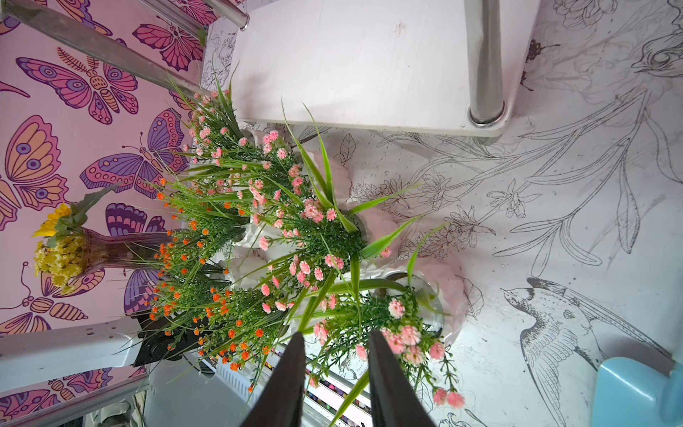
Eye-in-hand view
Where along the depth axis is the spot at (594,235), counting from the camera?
22.1 centimetres
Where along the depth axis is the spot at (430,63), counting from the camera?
25.8 centimetres
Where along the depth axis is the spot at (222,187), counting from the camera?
33.5 centimetres
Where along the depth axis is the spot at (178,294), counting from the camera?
31.4 centimetres
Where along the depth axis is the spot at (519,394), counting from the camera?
24.0 centimetres
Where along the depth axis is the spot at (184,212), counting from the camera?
34.8 centimetres
